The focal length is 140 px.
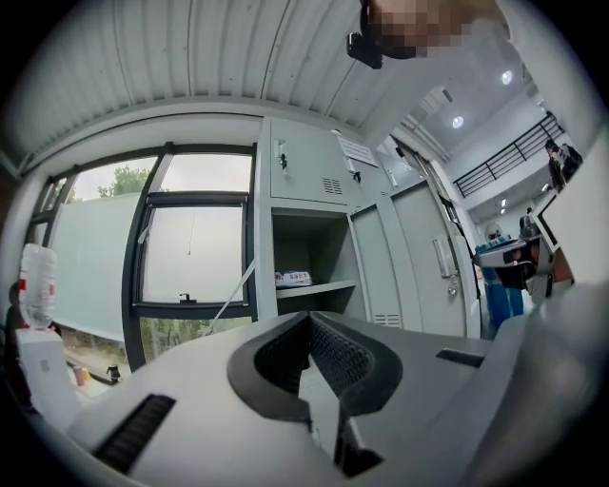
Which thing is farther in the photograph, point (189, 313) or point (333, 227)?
point (189, 313)

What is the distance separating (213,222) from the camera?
96.6 centimetres

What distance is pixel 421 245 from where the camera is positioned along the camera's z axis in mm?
290

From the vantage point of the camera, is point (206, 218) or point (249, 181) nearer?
point (206, 218)

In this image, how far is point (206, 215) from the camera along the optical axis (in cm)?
95.7

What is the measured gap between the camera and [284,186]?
15.35 inches

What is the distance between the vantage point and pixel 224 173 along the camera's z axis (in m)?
1.147

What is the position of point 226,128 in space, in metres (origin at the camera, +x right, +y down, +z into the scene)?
(-0.766, -1.110, 1.070)

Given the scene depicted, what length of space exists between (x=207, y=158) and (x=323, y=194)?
1425mm

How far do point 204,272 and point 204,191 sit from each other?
64.7cm

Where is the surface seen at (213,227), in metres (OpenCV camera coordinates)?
(-0.682, -0.112, 0.953)

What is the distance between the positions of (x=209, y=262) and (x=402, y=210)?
1089 millimetres

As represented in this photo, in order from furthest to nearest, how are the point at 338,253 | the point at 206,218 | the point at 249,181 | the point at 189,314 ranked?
the point at 249,181
the point at 206,218
the point at 189,314
the point at 338,253

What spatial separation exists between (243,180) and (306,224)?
105.0cm

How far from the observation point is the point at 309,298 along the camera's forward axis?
0.701m

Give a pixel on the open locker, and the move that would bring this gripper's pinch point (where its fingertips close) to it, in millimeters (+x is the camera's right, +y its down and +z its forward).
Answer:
[304, 256], offset (-13, 19, 656)

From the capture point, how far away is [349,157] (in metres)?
0.564

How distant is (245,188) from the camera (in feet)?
3.833
